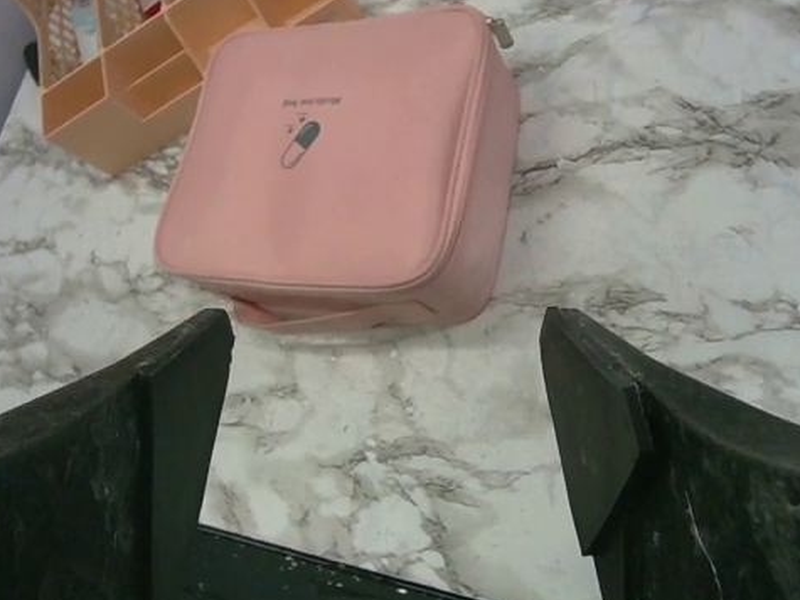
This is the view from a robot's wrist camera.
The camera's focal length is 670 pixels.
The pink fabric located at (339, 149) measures 10.2 inches across.
